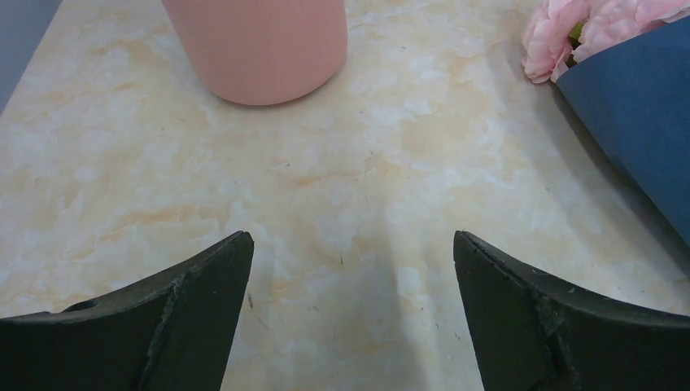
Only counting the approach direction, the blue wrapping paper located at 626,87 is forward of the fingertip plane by 7.8 centimetres.
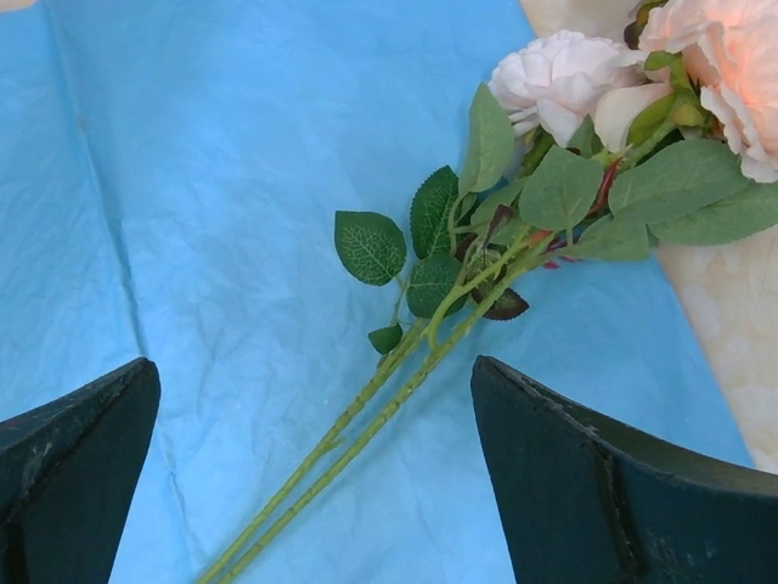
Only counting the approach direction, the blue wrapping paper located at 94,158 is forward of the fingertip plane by 20.1 centimetres.
